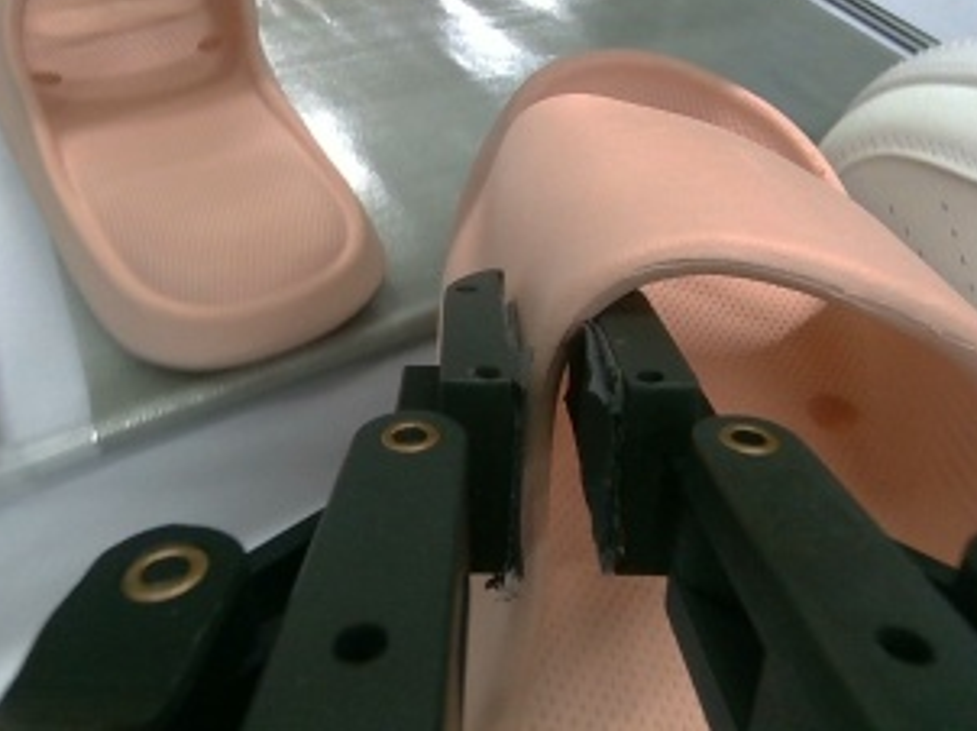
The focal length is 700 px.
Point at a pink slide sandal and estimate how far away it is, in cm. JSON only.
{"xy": [211, 231], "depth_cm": 20.3}
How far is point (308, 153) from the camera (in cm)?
23.8
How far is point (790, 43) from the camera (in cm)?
38.6
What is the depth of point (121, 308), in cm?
19.4
